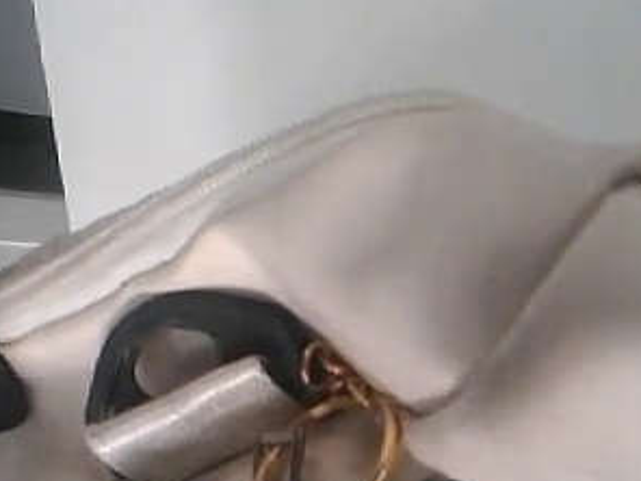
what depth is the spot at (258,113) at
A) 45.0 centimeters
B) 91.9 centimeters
A
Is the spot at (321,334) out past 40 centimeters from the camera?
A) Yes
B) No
B
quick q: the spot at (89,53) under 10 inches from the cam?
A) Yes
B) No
B
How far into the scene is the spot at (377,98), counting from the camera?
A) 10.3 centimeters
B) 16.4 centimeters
B
